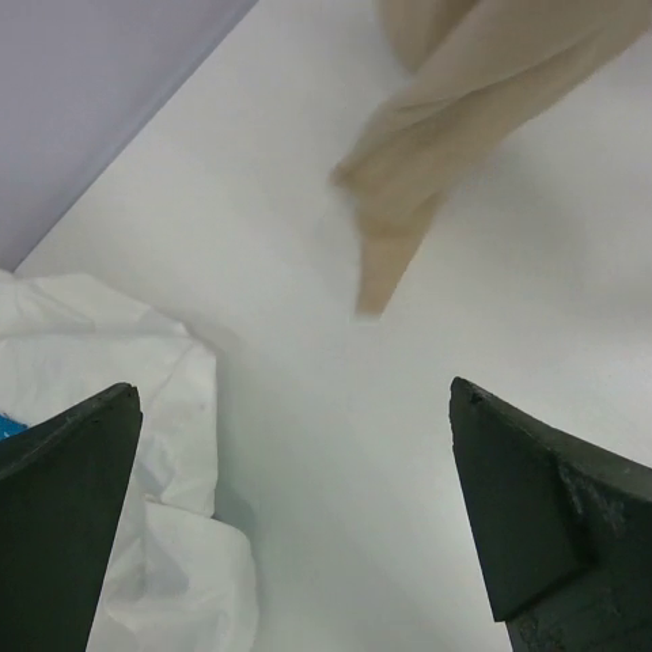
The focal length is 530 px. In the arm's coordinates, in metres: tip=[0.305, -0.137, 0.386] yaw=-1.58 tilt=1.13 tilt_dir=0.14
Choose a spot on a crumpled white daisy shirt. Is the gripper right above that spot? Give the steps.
Crumpled white daisy shirt: at (78, 352)
Spot straight below the gripper: (415, 435)
Error right in the picture ≈ -0.302 m
Error up in the picture ≈ 0.078 m
Picture right, in the arm's axes = (cos(yaw), sin(yaw)) = (cos(-1.58), sin(-1.58)) = (-0.009, -1.000)
Picture up, in the arm's axes = (-sin(yaw), cos(yaw)) = (1.000, -0.009)
Move = error right * picture right + error up * picture up = -0.302 * (-0.009, -1.000) + 0.078 * (1.000, -0.009) = (0.081, 0.301) m
Target = tip + move = (0.305, -0.137) + (0.081, 0.301) = (0.386, 0.164) m
Distance to move = sqrt(0.081^2 + 0.301^2) = 0.312 m
Lined up (within 0.02 m)? 0.312 >= 0.02, so no
